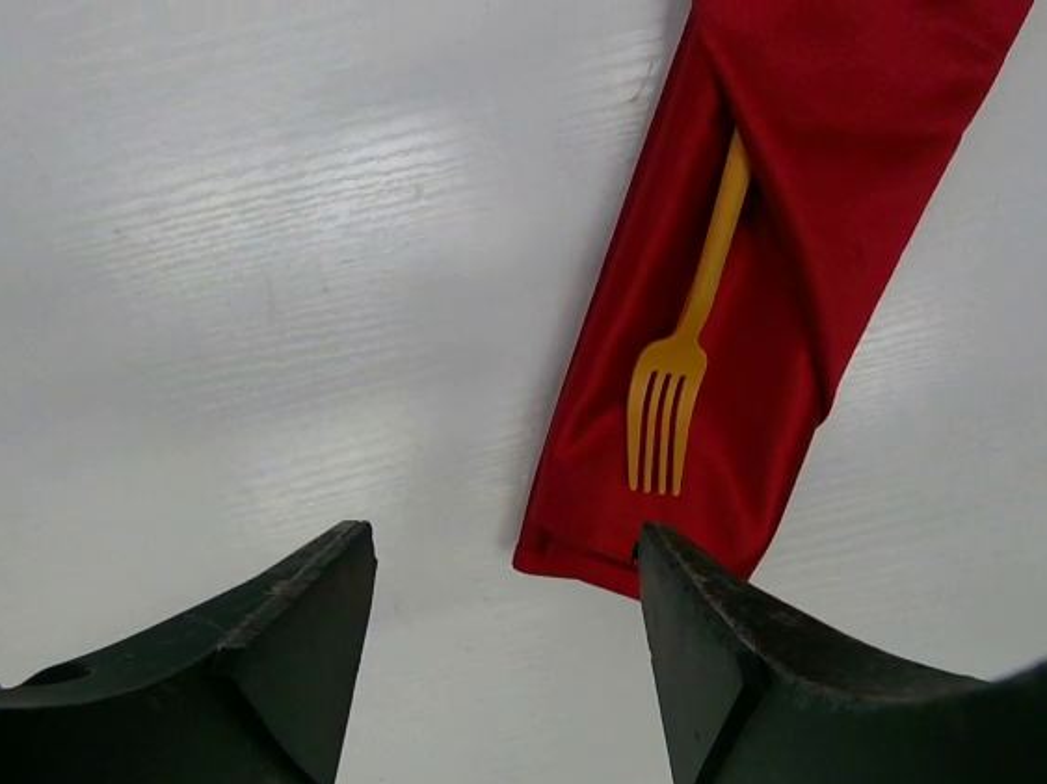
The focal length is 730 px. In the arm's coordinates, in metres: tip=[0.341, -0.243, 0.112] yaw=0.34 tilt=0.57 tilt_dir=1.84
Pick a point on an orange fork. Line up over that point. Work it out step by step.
Orange fork: pixel (670, 366)
Going straight down, the gripper lands at: (504, 412)
Error right in the image ≈ 0.051 m
Error up in the image ≈ 0.018 m
Image right, in the arm's axes = (cos(yaw), sin(yaw)) = (cos(0.34), sin(0.34)) = (0.943, 0.333)
Image up, in the arm's axes = (-sin(yaw), cos(yaw)) = (-0.333, 0.943)
Move = error right * image right + error up * image up = 0.051 * (0.943, 0.333) + 0.018 * (-0.333, 0.943) = (0.042, 0.034) m
Target = tip + move = (0.341, -0.243) + (0.042, 0.034) = (0.383, -0.209) m
Length of the move = sqrt(0.042^2 + 0.034^2) = 0.054 m
Lined up to begin with (within 0.02 m)? 0.054 >= 0.02, so no
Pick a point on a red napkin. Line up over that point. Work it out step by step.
Red napkin: pixel (852, 97)
Going straight down, the gripper lands at: (504, 412)
Error right in the image ≈ 0.094 m
Error up in the image ≈ 0.092 m
Image right, in the arm's axes = (cos(yaw), sin(yaw)) = (cos(0.34), sin(0.34)) = (0.943, 0.333)
Image up, in the arm's axes = (-sin(yaw), cos(yaw)) = (-0.333, 0.943)
Move = error right * image right + error up * image up = 0.094 * (0.943, 0.333) + 0.092 * (-0.333, 0.943) = (0.058, 0.118) m
Target = tip + move = (0.341, -0.243) + (0.058, 0.118) = (0.399, -0.125) m
Length of the move = sqrt(0.058^2 + 0.118^2) = 0.131 m
Lined up to begin with (within 0.02 m)? 0.131 >= 0.02, so no
